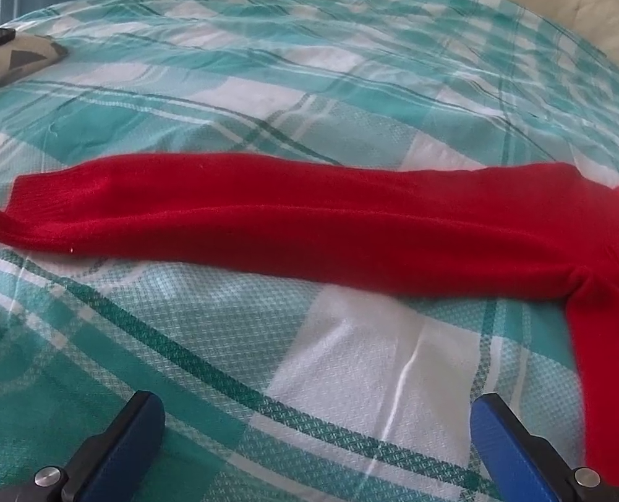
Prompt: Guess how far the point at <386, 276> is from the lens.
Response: I'd say 16.8 centimeters.

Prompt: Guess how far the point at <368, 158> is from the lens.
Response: I'd say 25.8 centimeters.

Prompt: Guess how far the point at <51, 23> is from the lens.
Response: I'd say 51.7 centimeters.

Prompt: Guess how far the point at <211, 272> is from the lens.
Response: I'd say 15.1 centimeters.

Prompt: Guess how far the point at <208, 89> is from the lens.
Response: I'd say 29.5 centimeters.

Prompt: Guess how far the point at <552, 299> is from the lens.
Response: I'd say 18.3 centimeters.

